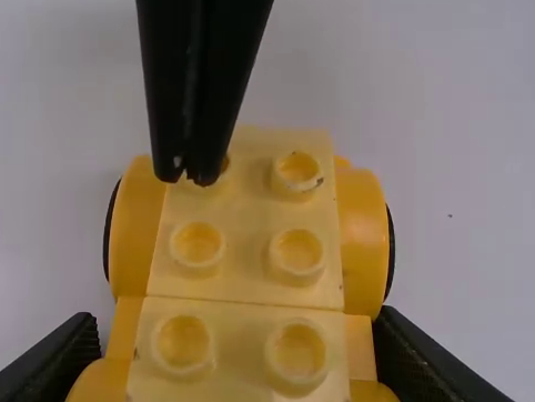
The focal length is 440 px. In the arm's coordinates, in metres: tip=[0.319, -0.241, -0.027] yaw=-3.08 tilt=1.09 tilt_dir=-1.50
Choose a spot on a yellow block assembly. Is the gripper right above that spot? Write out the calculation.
Yellow block assembly: pixel (245, 274)
Spot straight below the gripper: (232, 334)
Error right in the image ≈ 0.003 m
Error up in the image ≈ 0.001 m
Image right, in the arm's axes = (cos(yaw), sin(yaw)) = (cos(-3.08), sin(-3.08)) = (-0.998, -0.062)
Image up, in the arm's axes = (-sin(yaw), cos(yaw)) = (0.062, -0.998)
Move = error right × image right + error up × image up = 0.003 × (-0.998, -0.062) + 0.001 × (0.062, -0.998) = (-0.003, -0.001) m
Target = tip + move = (0.319, -0.241) + (-0.003, -0.001) = (0.316, -0.242) m
Distance to move = √((-0.003)² + (-0.001)²) = 0.003 m
Lined up (within 0.02 m)? 0.003 < 0.02, so yes
